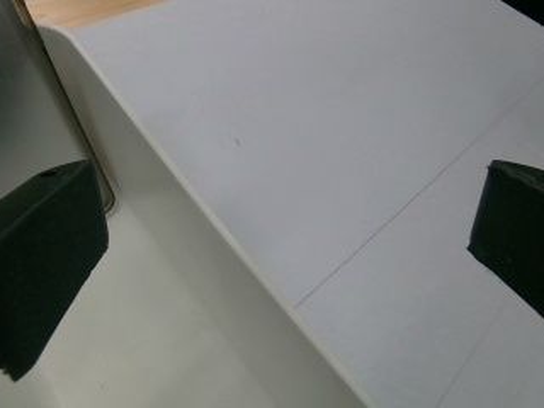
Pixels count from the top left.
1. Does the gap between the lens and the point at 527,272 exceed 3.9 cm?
Yes
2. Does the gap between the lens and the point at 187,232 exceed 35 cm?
No
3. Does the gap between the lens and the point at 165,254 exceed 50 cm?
No
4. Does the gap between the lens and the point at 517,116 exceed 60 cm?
No
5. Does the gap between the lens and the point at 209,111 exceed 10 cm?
Yes
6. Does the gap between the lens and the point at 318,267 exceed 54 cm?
No
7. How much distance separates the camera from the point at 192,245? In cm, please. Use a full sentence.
In this image, the depth of the point at 192,245 is roughly 16.6 cm.
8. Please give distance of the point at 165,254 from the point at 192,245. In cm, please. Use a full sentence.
The distance from the point at 165,254 to the point at 192,245 is 5.6 cm.
